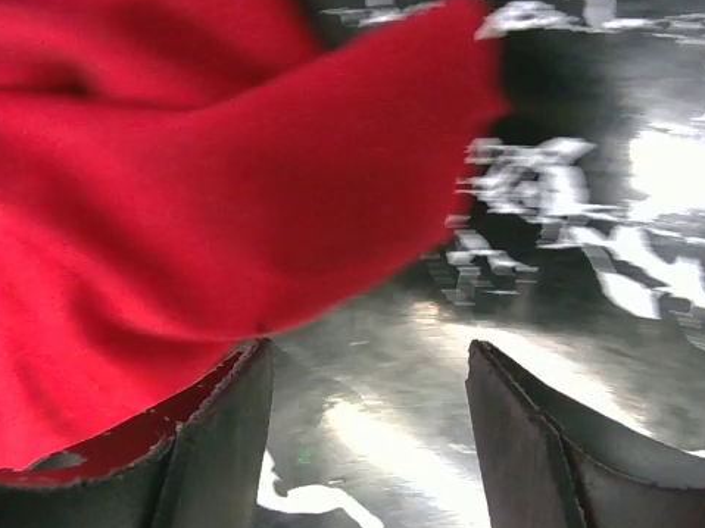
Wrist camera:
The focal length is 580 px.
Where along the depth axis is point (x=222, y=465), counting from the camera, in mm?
About 101 mm.

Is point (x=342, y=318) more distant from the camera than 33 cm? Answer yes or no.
No

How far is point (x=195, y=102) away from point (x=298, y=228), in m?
I'd say 0.038 m.

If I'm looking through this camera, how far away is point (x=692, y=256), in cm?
That's 14.1 cm.

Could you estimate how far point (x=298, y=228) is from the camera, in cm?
It's 14.5 cm away.

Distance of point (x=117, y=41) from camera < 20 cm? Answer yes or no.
Yes

